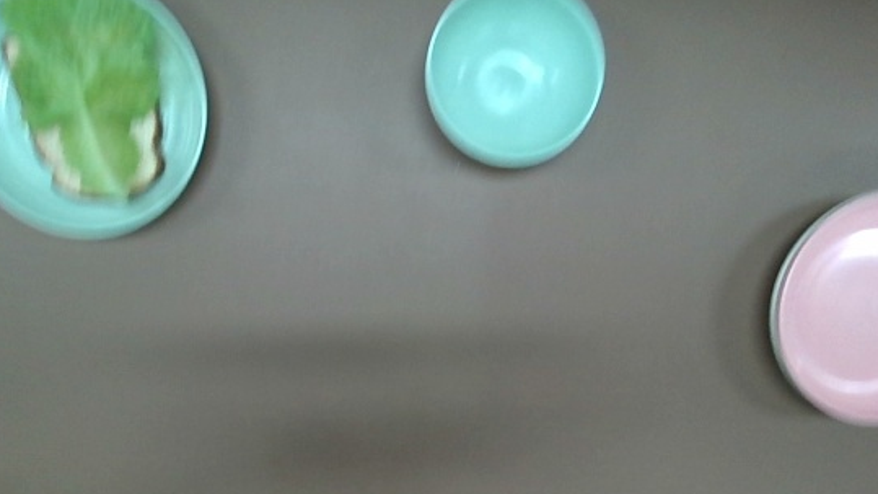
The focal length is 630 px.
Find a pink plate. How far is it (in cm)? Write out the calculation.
Pixel: (842, 321)
Endpoints: (843, 204), (843, 419)
Size in the image = 419 - 204 = 215 px
Real size ≈ 19.1 cm
Depth = focal length * real size / size in the image = 630 * 19.1 / 215 = 56.0 cm
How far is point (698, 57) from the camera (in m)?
0.526
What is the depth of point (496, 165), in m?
0.536
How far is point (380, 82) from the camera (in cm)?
52.2
